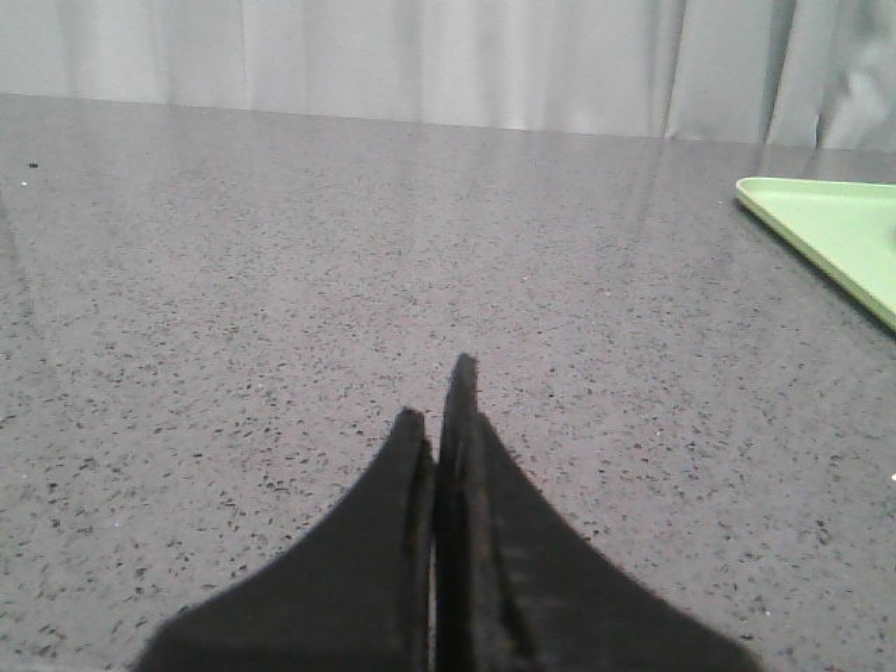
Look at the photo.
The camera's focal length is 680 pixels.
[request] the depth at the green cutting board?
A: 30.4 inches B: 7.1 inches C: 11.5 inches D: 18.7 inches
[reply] D
